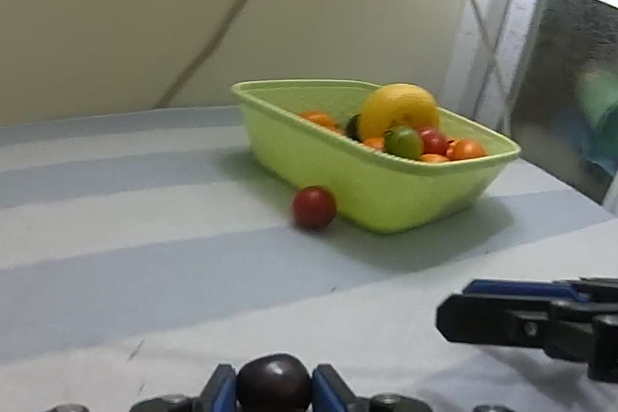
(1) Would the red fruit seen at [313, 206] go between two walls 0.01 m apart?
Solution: nope
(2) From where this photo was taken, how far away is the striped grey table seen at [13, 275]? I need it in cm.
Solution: roughly 20 cm
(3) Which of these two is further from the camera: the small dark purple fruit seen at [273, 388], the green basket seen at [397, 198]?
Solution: the green basket
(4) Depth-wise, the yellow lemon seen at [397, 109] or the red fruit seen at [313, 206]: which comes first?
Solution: the red fruit
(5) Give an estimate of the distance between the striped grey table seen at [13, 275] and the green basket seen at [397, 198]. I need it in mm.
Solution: roughly 206 mm
